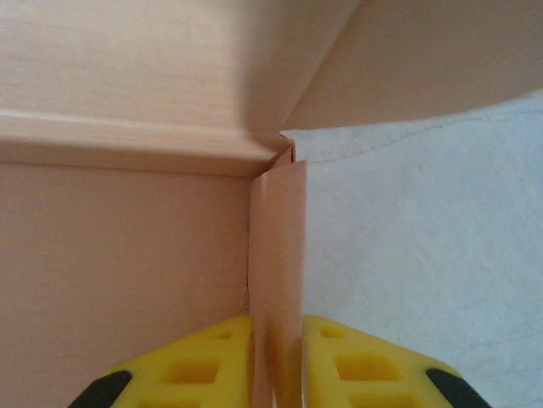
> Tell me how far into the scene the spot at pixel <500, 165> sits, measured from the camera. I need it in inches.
5.5 inches
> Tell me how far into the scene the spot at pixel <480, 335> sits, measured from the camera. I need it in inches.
5.4 inches
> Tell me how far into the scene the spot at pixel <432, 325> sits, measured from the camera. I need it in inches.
5.2 inches
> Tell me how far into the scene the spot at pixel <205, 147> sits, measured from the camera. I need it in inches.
4.2 inches
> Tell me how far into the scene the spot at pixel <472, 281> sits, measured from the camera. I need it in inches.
5.4 inches
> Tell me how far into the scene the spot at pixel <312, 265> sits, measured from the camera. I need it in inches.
4.8 inches
